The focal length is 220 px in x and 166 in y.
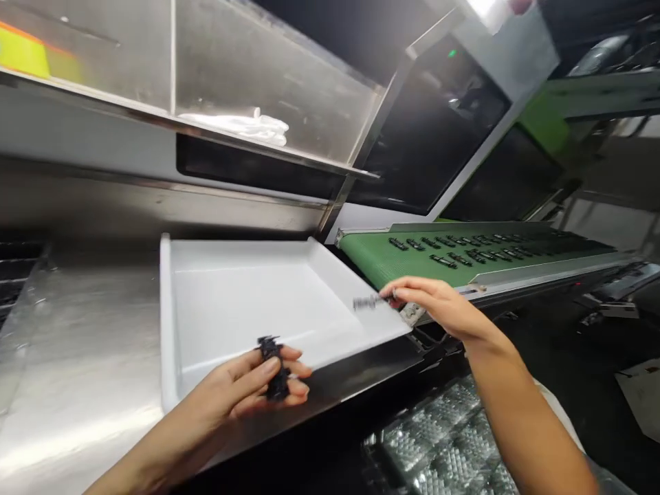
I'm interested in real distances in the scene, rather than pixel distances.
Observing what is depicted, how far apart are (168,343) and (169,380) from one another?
56mm

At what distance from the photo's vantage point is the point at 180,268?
50.5 centimetres

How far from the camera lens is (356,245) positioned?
600mm

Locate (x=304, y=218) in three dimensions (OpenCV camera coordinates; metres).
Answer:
(-0.084, -0.131, 0.741)

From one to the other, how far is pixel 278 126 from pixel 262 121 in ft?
0.108

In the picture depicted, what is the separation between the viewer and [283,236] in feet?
2.423

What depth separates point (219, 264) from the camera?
1.819 feet

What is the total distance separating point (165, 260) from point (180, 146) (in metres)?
0.332

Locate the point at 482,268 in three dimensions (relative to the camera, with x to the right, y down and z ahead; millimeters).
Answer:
(407, 72, 568)

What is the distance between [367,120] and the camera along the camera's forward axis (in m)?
0.580

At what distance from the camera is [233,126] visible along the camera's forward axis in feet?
1.349

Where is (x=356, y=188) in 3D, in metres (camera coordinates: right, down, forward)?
(0.146, -0.429, 1.189)

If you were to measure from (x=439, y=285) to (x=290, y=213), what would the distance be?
55.5 centimetres

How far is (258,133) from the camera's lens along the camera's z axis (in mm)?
447

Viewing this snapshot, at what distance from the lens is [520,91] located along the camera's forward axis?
72.7 centimetres

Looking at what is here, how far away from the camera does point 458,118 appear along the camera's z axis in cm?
93.5
